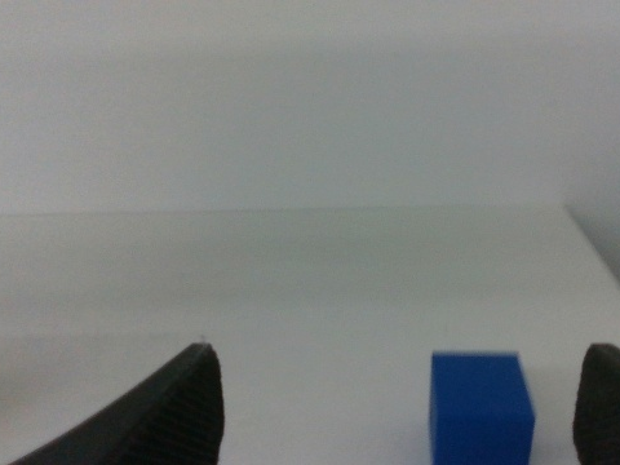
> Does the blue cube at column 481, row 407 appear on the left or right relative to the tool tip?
Right, that's it.
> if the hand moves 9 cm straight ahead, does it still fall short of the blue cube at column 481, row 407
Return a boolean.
true
